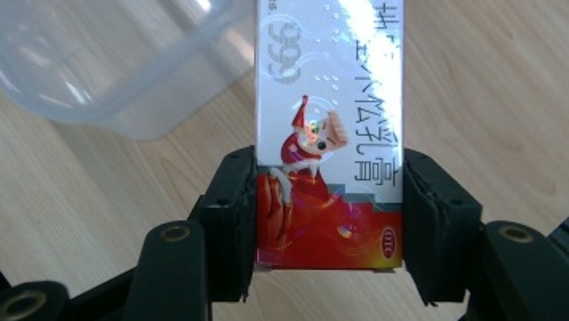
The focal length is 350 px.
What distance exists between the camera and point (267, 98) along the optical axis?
9.2cm

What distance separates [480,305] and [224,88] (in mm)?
231

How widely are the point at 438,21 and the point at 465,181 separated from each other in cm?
13.1

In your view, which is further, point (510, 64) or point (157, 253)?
point (510, 64)

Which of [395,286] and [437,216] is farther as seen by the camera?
[395,286]

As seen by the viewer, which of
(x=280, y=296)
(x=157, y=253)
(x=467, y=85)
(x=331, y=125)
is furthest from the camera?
(x=467, y=85)

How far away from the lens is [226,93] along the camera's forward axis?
0.872 ft

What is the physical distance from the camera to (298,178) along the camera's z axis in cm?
9.1

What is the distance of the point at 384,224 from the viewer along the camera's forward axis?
0.090 meters

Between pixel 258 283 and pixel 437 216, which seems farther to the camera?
pixel 258 283

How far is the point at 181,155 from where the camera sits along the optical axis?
26.0 cm

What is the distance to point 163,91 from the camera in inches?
10.39

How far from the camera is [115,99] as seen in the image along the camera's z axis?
0.263m

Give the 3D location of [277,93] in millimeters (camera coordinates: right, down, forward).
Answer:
(-2, -18, 92)

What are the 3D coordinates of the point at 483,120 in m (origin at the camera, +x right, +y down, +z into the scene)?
(0.158, -0.032, 0.269)

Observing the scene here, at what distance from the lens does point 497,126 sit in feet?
0.883

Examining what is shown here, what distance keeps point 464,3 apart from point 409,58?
0.069 m

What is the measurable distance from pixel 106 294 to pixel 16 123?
0.850 ft

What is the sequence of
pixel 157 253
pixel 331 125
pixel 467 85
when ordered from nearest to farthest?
pixel 157 253, pixel 331 125, pixel 467 85

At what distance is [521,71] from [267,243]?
0.938 ft

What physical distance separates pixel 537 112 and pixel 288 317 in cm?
25.2

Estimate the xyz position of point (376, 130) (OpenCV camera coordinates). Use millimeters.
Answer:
(24, -8, 90)

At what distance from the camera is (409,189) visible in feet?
0.278
